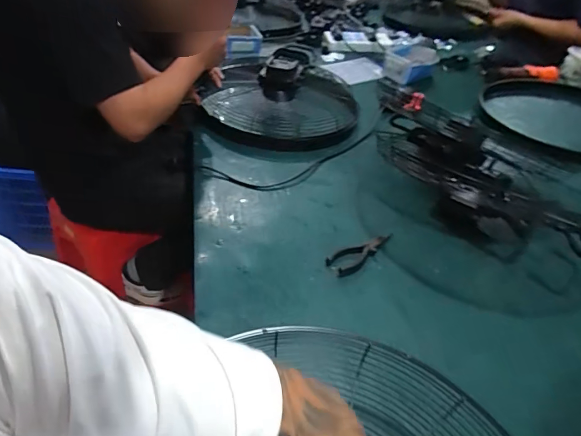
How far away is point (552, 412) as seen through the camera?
0.571 meters

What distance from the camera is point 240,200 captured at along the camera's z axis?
81.0 centimetres

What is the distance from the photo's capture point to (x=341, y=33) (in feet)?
5.011

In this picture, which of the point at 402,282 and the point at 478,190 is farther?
the point at 478,190

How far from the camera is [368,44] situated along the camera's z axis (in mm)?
1520

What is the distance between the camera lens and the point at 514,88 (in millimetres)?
1402

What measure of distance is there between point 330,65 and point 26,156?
3.218 ft

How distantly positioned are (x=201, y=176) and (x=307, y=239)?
276mm

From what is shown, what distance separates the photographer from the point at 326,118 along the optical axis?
1058mm

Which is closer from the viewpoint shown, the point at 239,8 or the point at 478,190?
the point at 478,190

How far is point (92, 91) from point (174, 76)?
185 millimetres

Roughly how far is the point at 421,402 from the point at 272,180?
531 mm

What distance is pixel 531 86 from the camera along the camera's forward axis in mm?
1405

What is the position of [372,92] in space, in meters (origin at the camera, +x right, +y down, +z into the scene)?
(0.231, -0.364, 1.258)

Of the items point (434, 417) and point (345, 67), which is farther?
point (345, 67)

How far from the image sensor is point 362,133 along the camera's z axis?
1.091 metres

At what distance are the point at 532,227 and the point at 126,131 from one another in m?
0.806

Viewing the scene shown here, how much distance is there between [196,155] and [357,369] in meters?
0.596

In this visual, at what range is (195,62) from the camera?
2.960ft

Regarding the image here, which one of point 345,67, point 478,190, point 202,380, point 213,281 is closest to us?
point 202,380

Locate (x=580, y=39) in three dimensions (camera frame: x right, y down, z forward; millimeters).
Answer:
(1093, -676, 1752)

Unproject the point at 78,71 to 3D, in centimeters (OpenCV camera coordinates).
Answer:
(-39.5, -27.1, 72.8)

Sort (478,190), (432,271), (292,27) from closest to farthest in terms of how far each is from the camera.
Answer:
(432,271)
(478,190)
(292,27)
